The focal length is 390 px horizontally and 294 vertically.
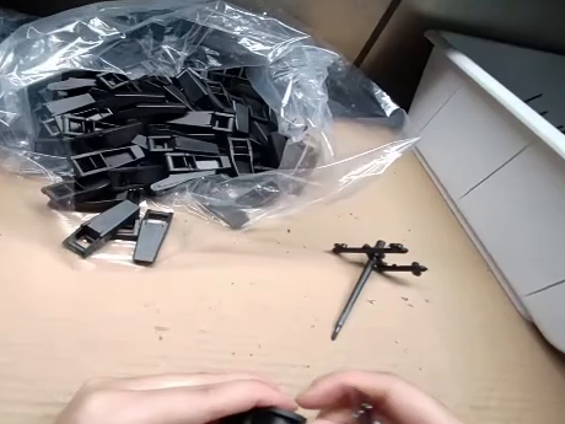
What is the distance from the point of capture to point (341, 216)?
336 millimetres

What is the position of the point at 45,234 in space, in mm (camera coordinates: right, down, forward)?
(-151, 19, 227)

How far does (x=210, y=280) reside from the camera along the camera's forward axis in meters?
0.244

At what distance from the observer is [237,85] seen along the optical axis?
37.8cm

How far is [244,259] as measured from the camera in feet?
0.874

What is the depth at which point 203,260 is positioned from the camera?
10.05 inches

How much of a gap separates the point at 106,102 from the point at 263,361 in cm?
26.9

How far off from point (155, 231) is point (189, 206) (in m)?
0.046

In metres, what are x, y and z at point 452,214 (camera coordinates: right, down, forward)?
(0.149, 0.005, 0.388)

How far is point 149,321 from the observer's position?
0.209 meters

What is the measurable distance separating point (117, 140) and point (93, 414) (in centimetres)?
24.0

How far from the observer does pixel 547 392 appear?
263 millimetres

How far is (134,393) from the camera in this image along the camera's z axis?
129 millimetres

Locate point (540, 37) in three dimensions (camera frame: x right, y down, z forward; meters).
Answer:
(0.273, -0.251, 0.498)

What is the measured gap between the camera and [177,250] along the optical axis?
0.836ft

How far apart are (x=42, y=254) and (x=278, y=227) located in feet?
0.548

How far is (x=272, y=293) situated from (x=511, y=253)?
0.622 feet
